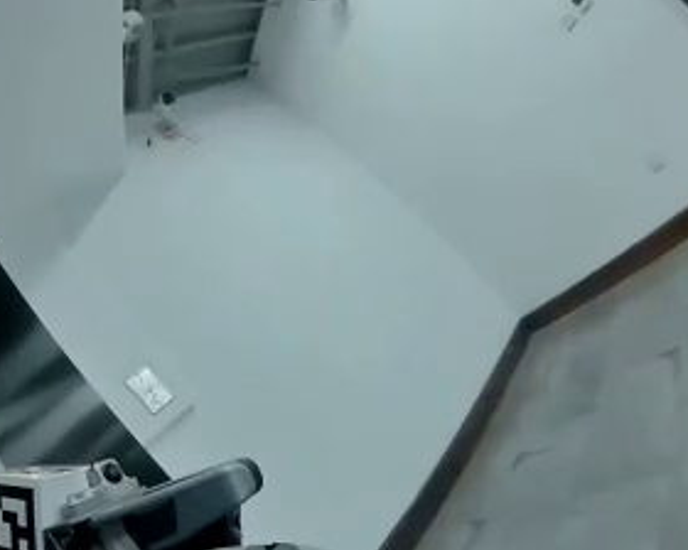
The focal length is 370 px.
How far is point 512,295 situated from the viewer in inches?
112.60

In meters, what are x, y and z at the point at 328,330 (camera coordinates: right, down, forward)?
(-0.088, 0.312, 2.099)

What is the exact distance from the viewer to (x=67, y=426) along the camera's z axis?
1.000 metres

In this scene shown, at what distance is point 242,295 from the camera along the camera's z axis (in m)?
2.009

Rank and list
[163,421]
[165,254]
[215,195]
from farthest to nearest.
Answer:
[215,195], [165,254], [163,421]

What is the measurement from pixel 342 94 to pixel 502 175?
4.453 ft

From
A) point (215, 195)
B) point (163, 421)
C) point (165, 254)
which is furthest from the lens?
point (215, 195)

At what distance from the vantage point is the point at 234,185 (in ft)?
8.148

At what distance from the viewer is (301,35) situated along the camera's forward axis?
2878mm

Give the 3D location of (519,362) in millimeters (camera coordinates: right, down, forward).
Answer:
(1285, 581, 2562)

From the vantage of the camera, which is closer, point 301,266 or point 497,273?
point 301,266

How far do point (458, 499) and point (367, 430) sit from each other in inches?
24.12

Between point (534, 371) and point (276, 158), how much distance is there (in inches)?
92.57

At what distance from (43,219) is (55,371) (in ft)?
3.762

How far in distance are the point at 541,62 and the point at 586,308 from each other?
157.3 cm

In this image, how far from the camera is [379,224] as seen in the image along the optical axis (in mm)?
2802

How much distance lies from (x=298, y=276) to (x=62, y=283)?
4.404ft

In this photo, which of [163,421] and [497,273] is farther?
[497,273]

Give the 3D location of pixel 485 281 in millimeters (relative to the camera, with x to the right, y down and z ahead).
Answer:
(1122, 25, 2951)

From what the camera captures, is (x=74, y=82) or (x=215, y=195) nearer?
(x=74, y=82)

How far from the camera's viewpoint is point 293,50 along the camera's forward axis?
2.977m

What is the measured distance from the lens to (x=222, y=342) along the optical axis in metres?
1.802

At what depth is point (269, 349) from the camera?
74.24 inches
